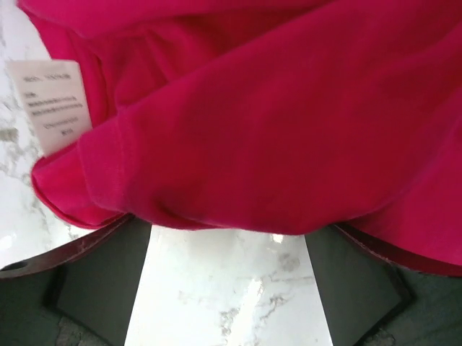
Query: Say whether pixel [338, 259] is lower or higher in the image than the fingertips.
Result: Lower.
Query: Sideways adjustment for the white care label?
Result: 8 centimetres left.
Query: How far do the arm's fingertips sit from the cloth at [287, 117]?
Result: 6 centimetres.
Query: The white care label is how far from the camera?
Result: 13 centimetres.
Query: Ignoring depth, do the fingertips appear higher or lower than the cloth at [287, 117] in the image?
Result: Lower.
